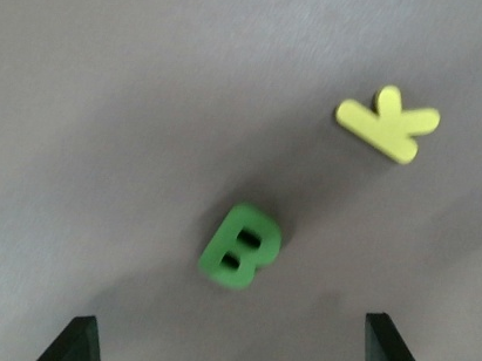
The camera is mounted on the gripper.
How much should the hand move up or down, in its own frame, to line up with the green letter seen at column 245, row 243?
Move the gripper 2.4 centimetres up.
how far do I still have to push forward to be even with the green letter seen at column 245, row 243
Close to 1.8 centimetres.
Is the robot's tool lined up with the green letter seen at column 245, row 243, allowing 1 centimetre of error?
nope
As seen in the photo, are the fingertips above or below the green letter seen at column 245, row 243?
The fingertips appear below the green letter seen at column 245, row 243 in the photo.
